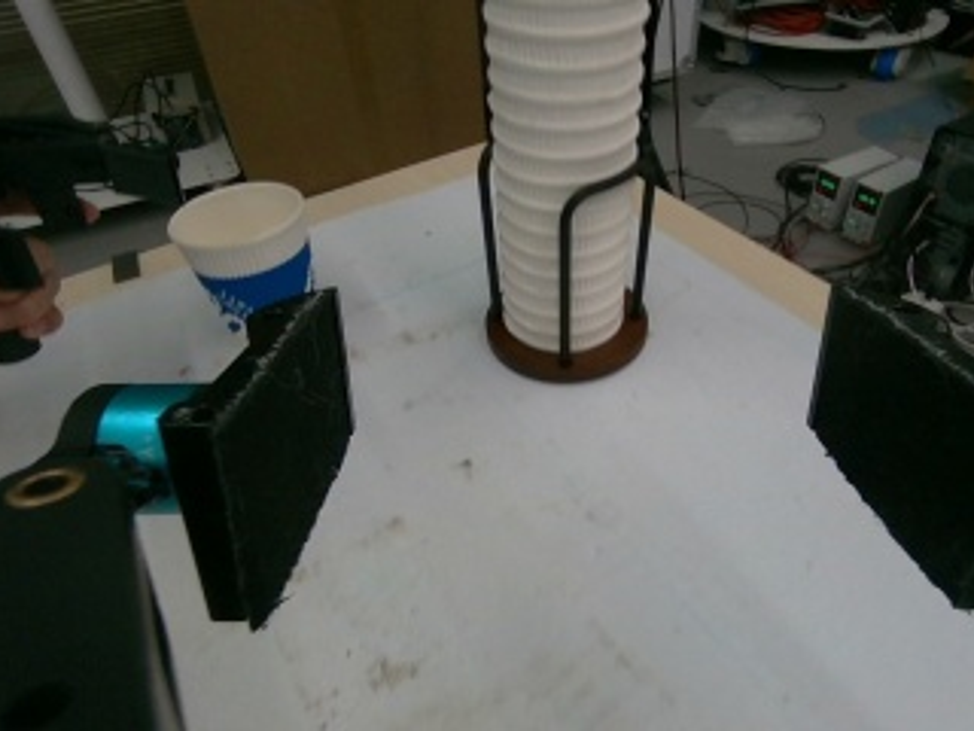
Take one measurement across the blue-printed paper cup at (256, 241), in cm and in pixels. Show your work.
Actual size ≈ 7.0 cm
Opposite edges: (197, 274), (304, 216)
Size in pixels = sqrt((304 - 197)^2 + (274 - 216)^2) = 122 px
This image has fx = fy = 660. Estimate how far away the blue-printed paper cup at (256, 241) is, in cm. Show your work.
Depth = focal length * actual size / size in pixels = 660 * 7.0 / 122 = 37.9 cm
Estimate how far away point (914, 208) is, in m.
1.428
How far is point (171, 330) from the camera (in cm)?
46.3
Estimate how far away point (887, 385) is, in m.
0.092
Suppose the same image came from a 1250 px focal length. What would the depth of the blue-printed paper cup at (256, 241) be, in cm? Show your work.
Depth = focal length * actual size / size in pixels = 1250 * 7.0 / 122 = 71.7 cm
